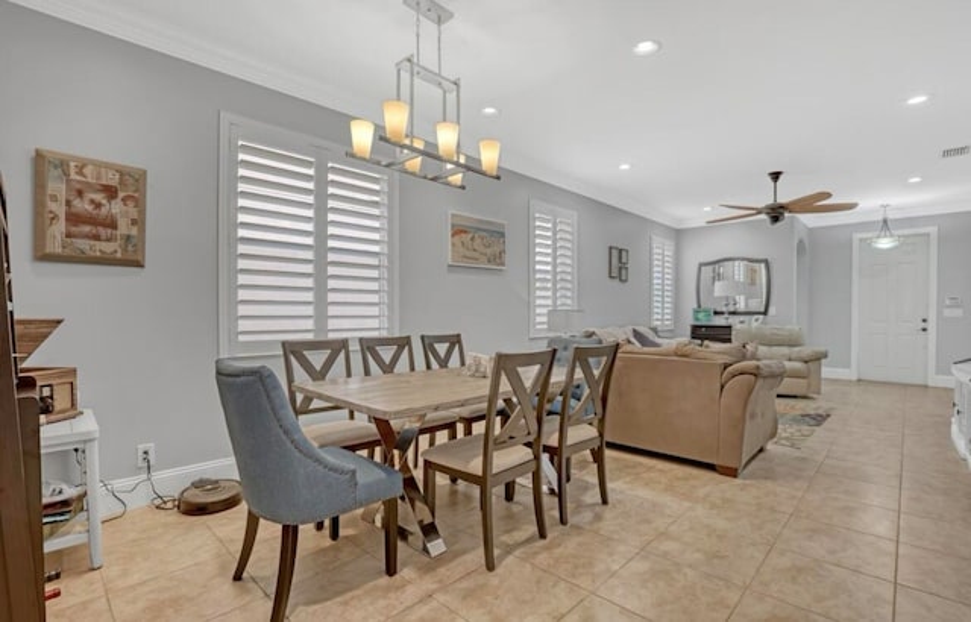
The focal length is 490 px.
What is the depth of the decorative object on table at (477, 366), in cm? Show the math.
Endpoints: (465, 364), (492, 367)
Actual span ≈ 15.9 cm
Span in pixels = sqrt((492 - 465)^2 + (367 - 364)^2) = 27 px
Distance from the camera = focal length * actual span / span in pixels = 490 * 15.9 / 27 = 288.6 cm
